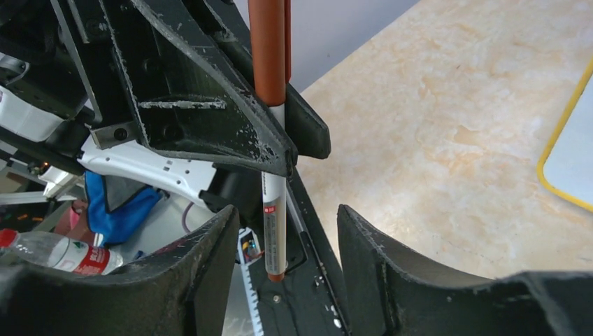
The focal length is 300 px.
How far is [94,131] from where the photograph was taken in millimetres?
137

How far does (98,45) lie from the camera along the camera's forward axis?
0.418 ft

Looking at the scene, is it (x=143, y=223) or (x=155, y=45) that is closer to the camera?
(x=155, y=45)

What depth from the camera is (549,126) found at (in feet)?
1.199

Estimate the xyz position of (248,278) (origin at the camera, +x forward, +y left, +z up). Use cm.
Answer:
(49.1, 7.8, -17.7)

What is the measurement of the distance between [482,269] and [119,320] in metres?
0.377

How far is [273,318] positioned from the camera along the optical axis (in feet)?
1.414

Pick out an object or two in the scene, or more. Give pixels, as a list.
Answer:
- water bottle (56, 253)

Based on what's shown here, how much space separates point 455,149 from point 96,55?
420mm

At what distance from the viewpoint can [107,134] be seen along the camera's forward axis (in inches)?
5.49

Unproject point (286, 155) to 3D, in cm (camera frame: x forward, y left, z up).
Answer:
(10.4, 0.4, 0.5)

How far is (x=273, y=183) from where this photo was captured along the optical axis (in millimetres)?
123

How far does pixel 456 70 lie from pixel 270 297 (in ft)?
1.503

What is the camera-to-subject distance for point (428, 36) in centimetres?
55.1

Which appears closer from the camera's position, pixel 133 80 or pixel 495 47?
pixel 133 80

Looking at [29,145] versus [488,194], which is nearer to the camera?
[488,194]

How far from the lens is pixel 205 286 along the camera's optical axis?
0.085 m

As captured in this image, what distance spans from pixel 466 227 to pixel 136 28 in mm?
382
